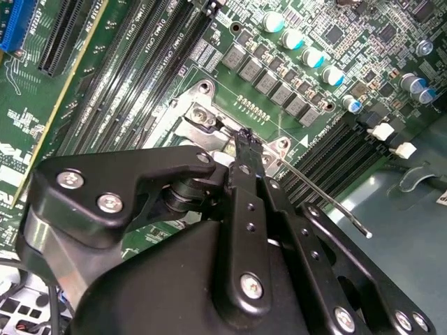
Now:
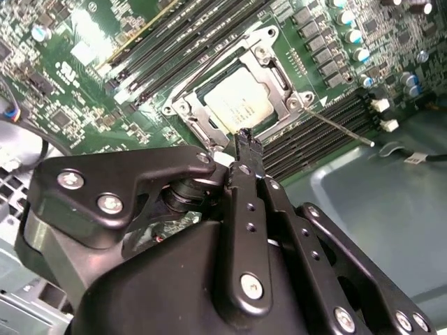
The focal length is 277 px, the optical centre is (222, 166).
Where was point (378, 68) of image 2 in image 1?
[365, 82]
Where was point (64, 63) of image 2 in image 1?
out of view
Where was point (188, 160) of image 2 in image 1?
on the gripper
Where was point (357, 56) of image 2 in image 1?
[328, 79]
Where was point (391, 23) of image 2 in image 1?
[362, 22]
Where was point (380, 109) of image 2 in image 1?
[383, 138]
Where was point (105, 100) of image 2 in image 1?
hidden
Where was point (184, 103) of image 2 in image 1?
hidden
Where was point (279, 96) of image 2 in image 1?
hidden
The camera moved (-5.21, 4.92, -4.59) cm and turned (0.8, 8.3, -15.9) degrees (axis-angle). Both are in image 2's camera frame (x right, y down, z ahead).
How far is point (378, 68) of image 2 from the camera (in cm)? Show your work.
In image 1: (365, 82)
Lens distortion: small
With the camera's turn undone = (365, 82) rotated by (-0.8, -8.3, 15.9) degrees = (333, 126)
Shift in y = 126 − 68 = 58 px
Pixels from centre = 126 − 166 = -40 px
Depth = (focal length × move down − pixels from centre × move ahead) ÷ shift = (277 × 4.92 − (-40) × (-4.59)) ÷ 58 = (1362.84 − 183.6) ÷ 58 = 1179.24 ÷ 58 = 20.3 cm
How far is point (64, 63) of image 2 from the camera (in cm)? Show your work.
In image 1: out of view, so can't triangulate
Estimated depth ≈ 19.8 cm
